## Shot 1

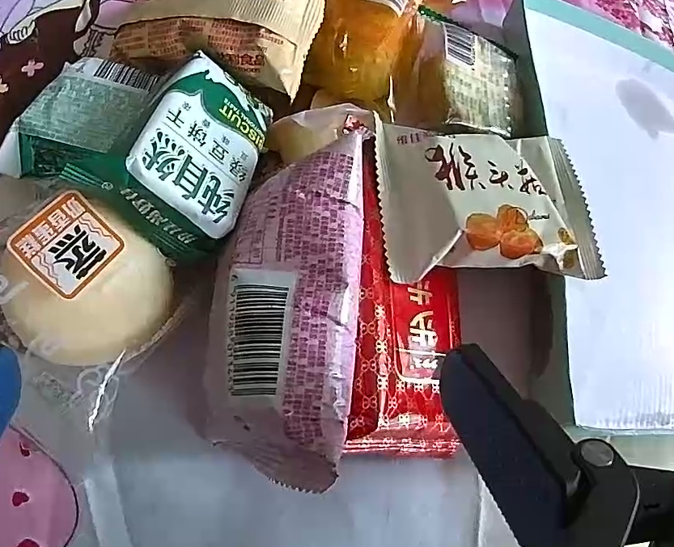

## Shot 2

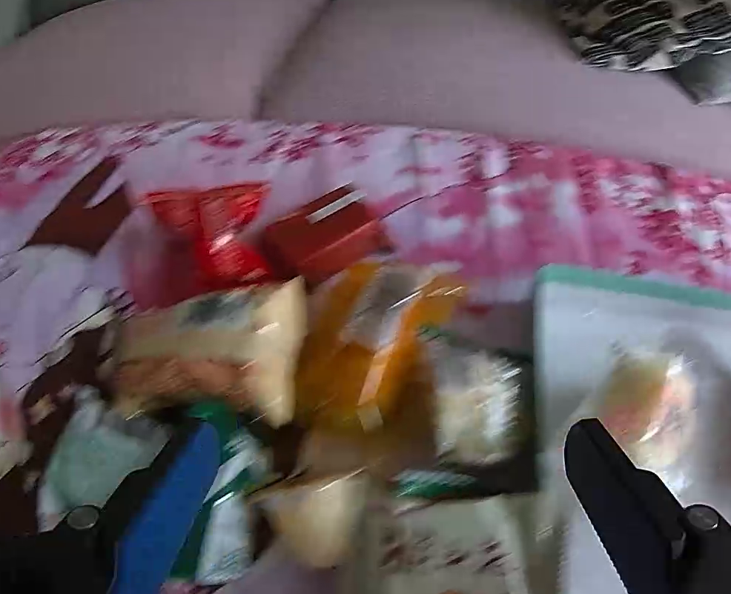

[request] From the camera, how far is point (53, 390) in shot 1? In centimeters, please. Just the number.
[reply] 14.8
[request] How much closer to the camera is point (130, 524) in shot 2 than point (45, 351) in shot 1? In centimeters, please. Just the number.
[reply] 6.3
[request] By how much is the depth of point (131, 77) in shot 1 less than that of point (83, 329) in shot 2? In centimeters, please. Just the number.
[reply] 5.4
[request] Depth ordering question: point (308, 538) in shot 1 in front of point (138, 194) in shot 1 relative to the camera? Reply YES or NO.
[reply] NO
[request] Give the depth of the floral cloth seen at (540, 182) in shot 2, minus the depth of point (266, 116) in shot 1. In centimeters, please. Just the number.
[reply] 14.4
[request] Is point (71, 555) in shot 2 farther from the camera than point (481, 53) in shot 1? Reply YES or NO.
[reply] NO
